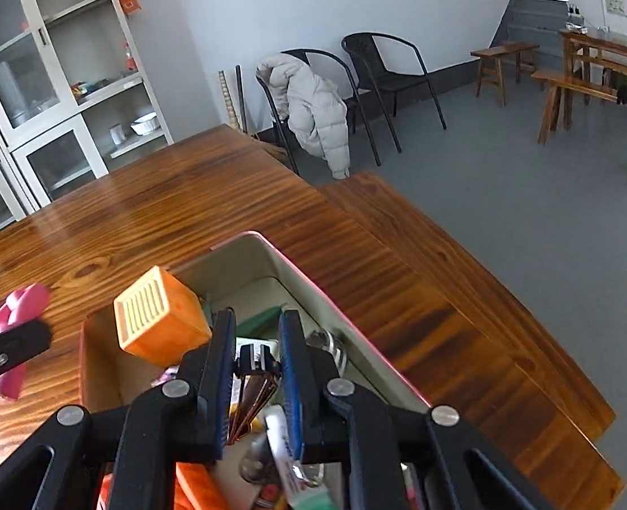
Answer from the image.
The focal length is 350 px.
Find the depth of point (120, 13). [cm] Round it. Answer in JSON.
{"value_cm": 109}
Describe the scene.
A black gripper reaches over an open bin holding an orange slotted block and assorted small items. Behind it are two black chairs, one with a pale puffy jacket draped over it, and a white cabinet with glass doors. More wooden furniture stands on the grey floor at the upper right.
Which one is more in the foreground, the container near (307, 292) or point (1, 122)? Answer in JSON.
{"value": "container near (307, 292)"}
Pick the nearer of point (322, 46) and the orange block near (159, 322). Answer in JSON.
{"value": "orange block near (159, 322)"}
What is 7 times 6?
42
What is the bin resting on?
It is resting on a brown wooden table with visible grain.
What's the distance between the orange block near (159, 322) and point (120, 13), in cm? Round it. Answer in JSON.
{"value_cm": 158}
